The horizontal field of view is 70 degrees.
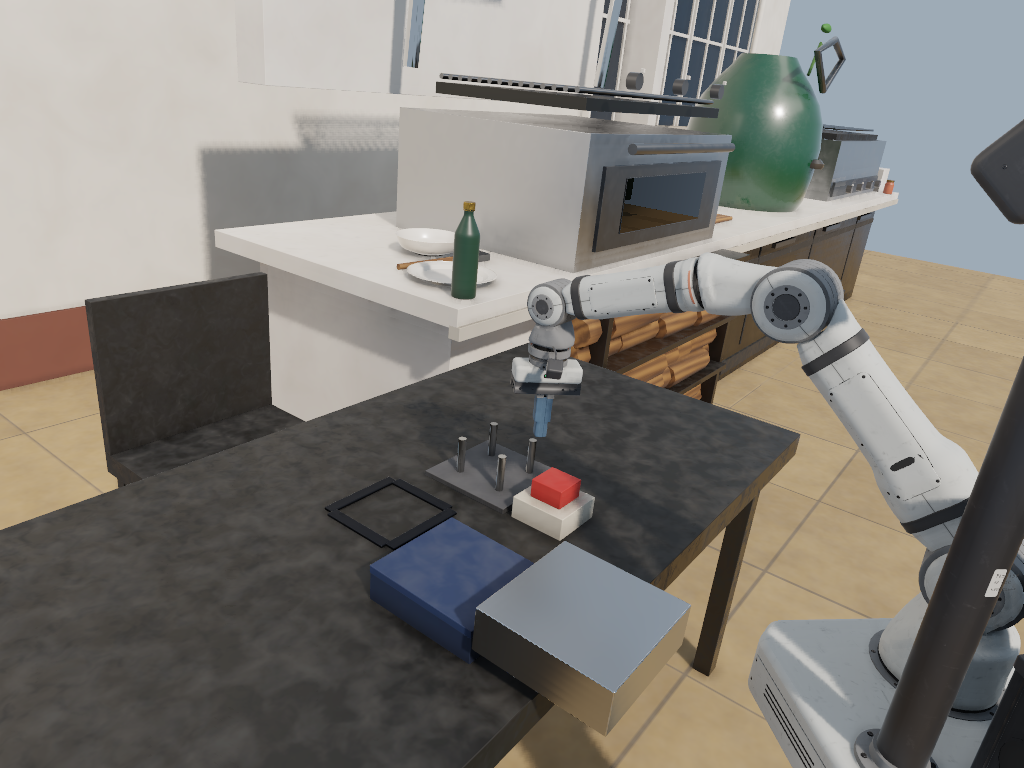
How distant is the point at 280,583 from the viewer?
1125mm

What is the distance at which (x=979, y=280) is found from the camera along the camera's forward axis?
7751 millimetres

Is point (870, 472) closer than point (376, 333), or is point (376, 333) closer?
point (376, 333)

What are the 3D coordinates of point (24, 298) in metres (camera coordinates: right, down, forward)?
(-2.170, -0.381, 3.253)

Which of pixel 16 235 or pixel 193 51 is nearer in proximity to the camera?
pixel 16 235

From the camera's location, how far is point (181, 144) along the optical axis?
360.4 cm

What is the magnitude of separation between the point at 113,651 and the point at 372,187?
404.2cm

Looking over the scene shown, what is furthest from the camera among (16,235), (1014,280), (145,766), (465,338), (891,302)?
(1014,280)

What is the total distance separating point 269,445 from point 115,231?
2.543 meters

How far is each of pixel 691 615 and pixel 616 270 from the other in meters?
1.171

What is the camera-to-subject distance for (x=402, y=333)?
2252 millimetres

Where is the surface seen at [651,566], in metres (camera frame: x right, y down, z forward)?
(0.239, 0.313, 1.254)

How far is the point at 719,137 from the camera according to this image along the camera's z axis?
3013 mm

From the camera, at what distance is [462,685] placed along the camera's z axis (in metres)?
0.970

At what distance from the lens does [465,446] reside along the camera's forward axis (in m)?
1.449

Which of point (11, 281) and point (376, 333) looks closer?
point (376, 333)

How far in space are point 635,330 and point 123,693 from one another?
2.134m

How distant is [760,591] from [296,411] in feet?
5.740

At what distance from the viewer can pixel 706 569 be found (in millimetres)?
2516

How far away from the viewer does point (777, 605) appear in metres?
2.370

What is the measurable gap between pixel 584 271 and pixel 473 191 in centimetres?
50.0

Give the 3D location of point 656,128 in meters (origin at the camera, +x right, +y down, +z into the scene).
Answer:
(0.601, -1.063, 3.040)

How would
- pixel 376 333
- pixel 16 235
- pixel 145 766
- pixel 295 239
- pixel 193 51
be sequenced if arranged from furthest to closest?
1. pixel 193 51
2. pixel 16 235
3. pixel 295 239
4. pixel 376 333
5. pixel 145 766
